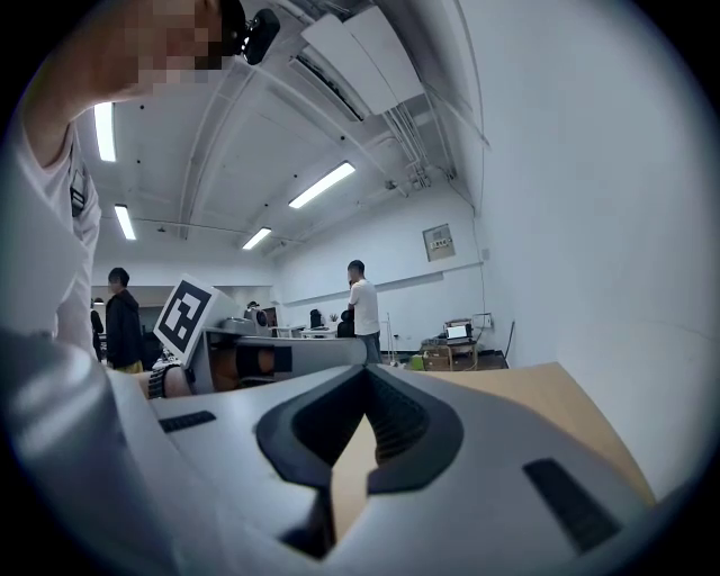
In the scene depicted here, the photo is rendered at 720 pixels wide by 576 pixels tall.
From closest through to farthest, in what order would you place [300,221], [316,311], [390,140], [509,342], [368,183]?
[509,342] → [390,140] → [368,183] → [300,221] → [316,311]

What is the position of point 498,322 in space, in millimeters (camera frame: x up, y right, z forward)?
(-537, 2020, 2098)

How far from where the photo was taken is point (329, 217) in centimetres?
356.0

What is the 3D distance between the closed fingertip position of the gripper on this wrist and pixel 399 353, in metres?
3.376

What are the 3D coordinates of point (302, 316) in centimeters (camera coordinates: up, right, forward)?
(-90.4, -180.0, 482.1)

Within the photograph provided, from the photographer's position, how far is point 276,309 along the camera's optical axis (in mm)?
5507

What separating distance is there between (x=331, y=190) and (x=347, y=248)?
1254 millimetres

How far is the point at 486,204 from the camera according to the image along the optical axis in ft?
4.863

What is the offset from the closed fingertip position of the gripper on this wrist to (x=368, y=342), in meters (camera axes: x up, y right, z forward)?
(-0.617, 0.074, 1.849)

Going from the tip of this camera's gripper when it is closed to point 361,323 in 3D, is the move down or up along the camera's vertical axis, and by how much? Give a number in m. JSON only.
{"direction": "down", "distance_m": 0.386}

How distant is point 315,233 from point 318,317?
2199 millimetres

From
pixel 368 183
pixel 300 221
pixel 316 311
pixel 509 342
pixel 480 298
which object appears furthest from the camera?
pixel 316 311

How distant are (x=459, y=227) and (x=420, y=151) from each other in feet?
4.301

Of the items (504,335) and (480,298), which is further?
(480,298)

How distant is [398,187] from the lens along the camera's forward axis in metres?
2.566

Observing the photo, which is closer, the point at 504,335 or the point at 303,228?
the point at 504,335

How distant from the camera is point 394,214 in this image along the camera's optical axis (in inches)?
120.03

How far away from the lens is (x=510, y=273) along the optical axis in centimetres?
126.7

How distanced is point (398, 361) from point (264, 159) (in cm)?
403.1

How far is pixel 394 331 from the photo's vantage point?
3206 mm

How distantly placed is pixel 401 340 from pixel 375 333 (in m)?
1.361

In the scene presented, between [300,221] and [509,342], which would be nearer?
[509,342]

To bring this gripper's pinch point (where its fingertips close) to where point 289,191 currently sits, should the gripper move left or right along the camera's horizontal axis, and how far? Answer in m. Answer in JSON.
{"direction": "left", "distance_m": 1.381}

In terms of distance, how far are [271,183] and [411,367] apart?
3933 millimetres

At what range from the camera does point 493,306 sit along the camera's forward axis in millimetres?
2206

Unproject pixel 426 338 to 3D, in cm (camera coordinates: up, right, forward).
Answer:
(-92.9, 114.7, 286.0)

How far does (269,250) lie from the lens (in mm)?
4795
